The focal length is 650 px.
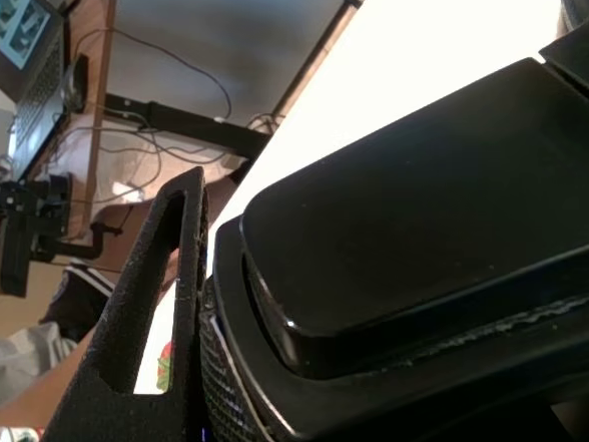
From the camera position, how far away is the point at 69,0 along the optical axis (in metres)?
1.28

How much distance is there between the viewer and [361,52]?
1.479 ft

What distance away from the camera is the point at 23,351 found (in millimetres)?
1204

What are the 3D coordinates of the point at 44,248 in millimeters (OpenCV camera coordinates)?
(-457, 49, 1145)

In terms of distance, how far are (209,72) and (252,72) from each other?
13.4 cm

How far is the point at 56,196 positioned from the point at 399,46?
845mm

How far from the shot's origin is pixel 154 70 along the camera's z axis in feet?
6.07

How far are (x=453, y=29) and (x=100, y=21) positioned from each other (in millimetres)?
898

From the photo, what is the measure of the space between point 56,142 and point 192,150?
439 millimetres

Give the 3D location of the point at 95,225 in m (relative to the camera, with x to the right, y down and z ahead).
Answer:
(-0.390, 0.008, 1.237)

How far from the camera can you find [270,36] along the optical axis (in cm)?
190.3

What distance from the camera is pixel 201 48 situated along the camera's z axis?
1857 mm

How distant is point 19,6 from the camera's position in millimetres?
1295

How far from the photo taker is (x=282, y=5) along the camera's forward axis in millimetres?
1831

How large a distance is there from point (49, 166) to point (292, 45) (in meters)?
0.96

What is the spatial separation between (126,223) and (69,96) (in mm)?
311

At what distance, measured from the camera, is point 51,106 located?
1.24m

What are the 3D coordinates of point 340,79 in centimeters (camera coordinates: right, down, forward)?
(3.1, -10.0, 46.7)
